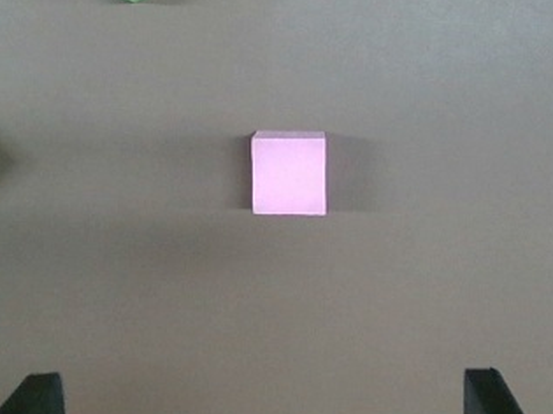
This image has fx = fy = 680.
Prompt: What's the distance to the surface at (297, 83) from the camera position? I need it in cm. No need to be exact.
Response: About 59 cm.

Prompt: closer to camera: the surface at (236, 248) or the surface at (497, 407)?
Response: The surface at (497, 407).

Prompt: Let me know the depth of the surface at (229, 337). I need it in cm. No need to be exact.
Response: About 65 cm.

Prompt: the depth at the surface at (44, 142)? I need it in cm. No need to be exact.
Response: About 62 cm.

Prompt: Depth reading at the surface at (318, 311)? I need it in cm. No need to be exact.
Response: About 64 cm.

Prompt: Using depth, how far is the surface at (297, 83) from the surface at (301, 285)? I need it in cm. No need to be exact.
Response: About 19 cm.

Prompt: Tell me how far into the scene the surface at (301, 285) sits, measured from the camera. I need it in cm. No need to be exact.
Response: About 64 cm.

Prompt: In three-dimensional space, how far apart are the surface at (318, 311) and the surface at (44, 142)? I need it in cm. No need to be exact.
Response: About 29 cm.

